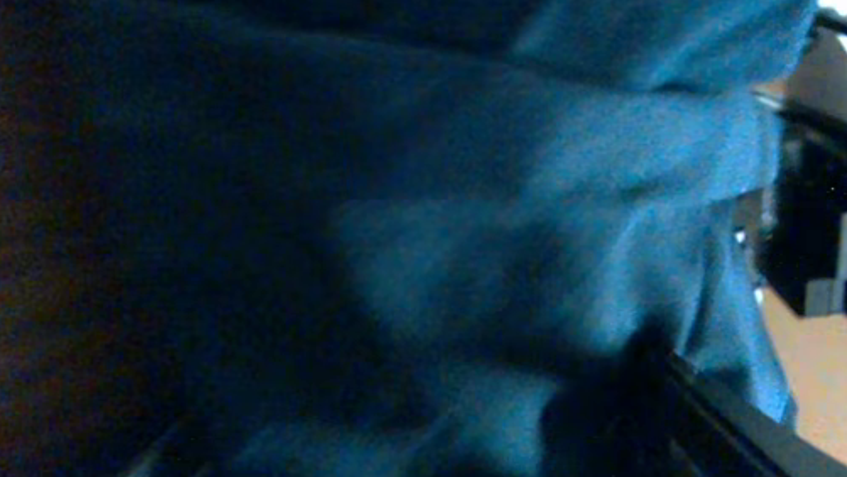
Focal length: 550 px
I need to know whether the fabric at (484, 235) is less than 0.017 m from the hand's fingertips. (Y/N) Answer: N
